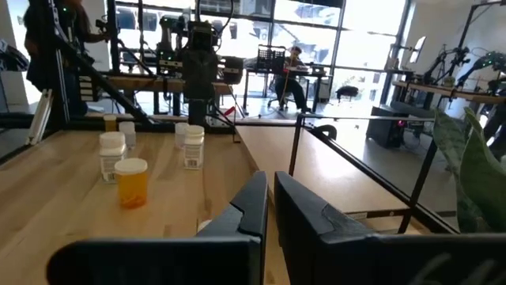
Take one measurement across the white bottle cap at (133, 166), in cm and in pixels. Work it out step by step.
Actual size ≈ 4.4 cm
Endpoints: (115, 166), (147, 166)
Size in the image = 147 − 115 = 32 px
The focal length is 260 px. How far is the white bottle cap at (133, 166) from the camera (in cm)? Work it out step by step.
Distance = focal length × actual size ÷ size in the image = 260 × 4.4 ÷ 32 = 35.8 cm
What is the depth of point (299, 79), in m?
3.942
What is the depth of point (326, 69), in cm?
396.5
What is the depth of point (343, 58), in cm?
398.7
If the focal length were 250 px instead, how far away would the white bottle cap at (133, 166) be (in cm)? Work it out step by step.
Distance = focal length × actual size ÷ size in the image = 250 × 4.4 ÷ 32 = 34.4 cm
